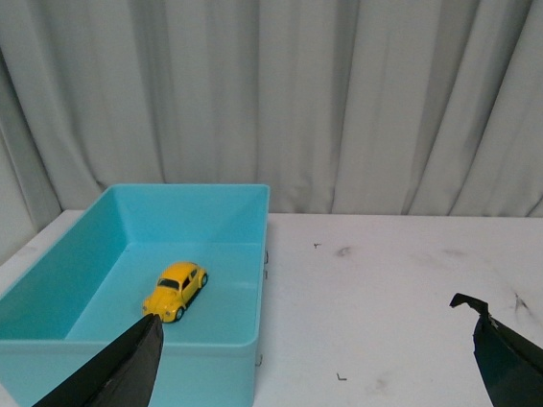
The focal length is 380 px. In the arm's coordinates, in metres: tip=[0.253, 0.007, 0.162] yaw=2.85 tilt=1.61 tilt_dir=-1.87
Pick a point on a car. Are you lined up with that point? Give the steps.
Car: at (181, 280)
Going straight down, the gripper lands: below the image
Error right in the image ≈ -0.116 m
Error up in the image ≈ 0.298 m
Image right, in the arm's axes = (cos(yaw), sin(yaw)) = (cos(2.85), sin(2.85)) = (-0.958, 0.287)
Image up, in the arm's axes = (-sin(yaw), cos(yaw)) = (-0.287, -0.958)
Move = error right * image right + error up * image up = -0.116 * (-0.958, 0.287) + 0.298 * (-0.287, -0.958) = (0.026, -0.319) m
Goal = tip + move = (0.253, 0.007) + (0.026, -0.319) = (0.279, -0.312) m
Distance to move = sqrt(0.026^2 + (-0.319)^2) = 0.320 m
Lined up (within 0.02 m)? 0.320 >= 0.02, so no
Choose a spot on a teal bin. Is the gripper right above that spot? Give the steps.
Teal bin: at (82, 293)
Going straight down, the gripper lands: below the image
Error right in the image ≈ -0.242 m
Error up in the image ≈ 0.304 m
Image right, in the arm's axes = (cos(yaw), sin(yaw)) = (cos(2.85), sin(2.85)) = (-0.958, 0.287)
Image up, in the arm's axes = (-sin(yaw), cos(yaw)) = (-0.287, -0.958)
Move = error right * image right + error up * image up = -0.242 * (-0.958, 0.287) + 0.304 * (-0.287, -0.958) = (0.145, -0.361) m
Goal = tip + move = (0.253, 0.007) + (0.145, -0.361) = (0.398, -0.354) m
Distance to move = sqrt(0.145^2 + (-0.361)^2) = 0.389 m
Lined up (within 0.02 m)? 0.389 >= 0.02, so no
